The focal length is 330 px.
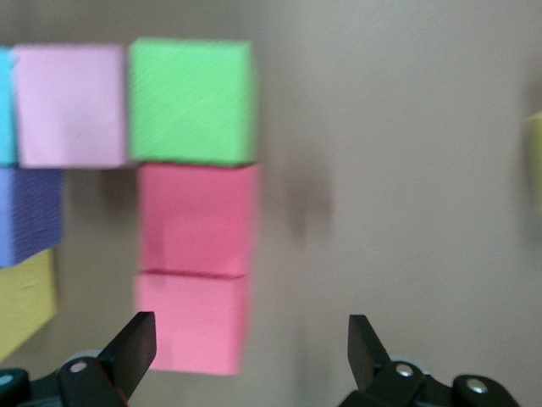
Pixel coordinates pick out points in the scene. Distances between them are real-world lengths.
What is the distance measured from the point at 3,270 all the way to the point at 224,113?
17.2cm

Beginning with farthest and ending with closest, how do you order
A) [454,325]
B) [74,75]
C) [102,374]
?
[454,325] > [74,75] > [102,374]

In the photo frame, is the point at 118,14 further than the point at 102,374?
Yes

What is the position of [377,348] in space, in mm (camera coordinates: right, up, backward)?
(38, -52, -120)

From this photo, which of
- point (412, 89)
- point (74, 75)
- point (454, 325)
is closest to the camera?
point (74, 75)

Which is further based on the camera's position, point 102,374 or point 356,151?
point 356,151

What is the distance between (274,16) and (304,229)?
146 mm

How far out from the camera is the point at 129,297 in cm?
25.3

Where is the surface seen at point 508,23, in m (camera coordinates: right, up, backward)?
(0.150, 0.117, -0.208)

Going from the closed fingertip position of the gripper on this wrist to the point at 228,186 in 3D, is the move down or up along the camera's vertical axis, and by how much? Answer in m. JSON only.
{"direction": "up", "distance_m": 0.074}

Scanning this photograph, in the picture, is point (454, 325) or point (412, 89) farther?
point (454, 325)

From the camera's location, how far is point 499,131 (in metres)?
0.218

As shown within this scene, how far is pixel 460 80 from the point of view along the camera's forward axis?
21.5 centimetres

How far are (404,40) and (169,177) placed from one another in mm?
174

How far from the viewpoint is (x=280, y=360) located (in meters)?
0.253

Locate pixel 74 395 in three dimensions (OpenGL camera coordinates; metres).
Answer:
(-0.053, -0.050, -0.087)

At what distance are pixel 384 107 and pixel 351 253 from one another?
104 mm

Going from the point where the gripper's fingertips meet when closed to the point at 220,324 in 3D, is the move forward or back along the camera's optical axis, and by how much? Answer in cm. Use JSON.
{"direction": "forward", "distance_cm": 2.2}

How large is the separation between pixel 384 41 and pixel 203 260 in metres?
0.182

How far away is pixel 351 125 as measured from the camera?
0.735 feet

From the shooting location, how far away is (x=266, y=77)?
0.732ft

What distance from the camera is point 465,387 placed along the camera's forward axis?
0.095 m

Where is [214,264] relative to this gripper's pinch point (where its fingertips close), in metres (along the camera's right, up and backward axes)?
(-0.023, 0.030, -0.019)

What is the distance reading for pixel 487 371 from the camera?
0.243m

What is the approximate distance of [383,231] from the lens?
233mm

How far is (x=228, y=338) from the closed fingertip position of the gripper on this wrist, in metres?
0.031

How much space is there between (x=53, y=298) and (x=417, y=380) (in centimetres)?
26.8
